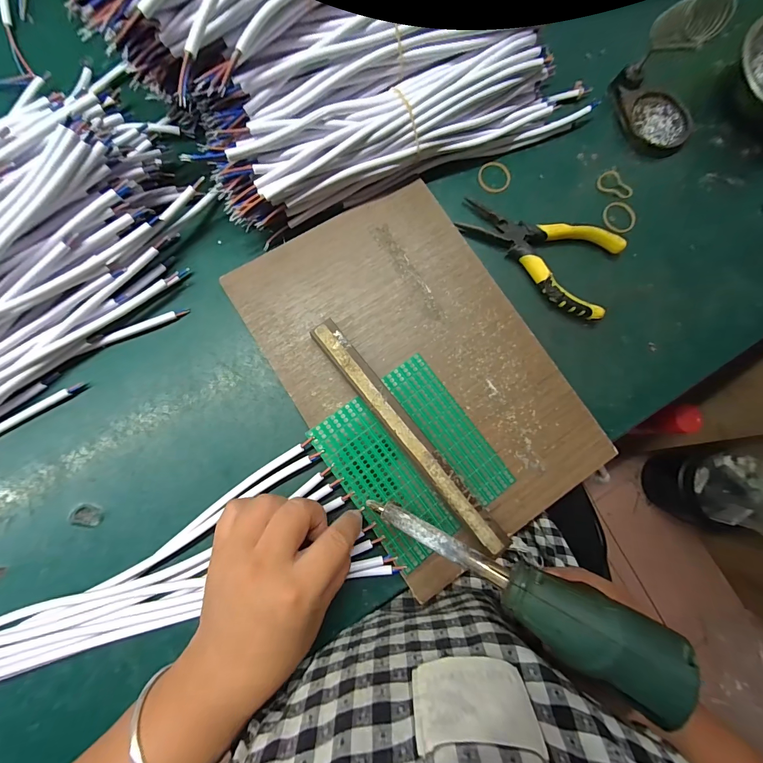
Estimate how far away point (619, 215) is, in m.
0.329
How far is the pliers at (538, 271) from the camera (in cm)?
30.4
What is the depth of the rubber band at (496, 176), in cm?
32.4
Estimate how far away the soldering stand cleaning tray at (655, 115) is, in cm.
34.8
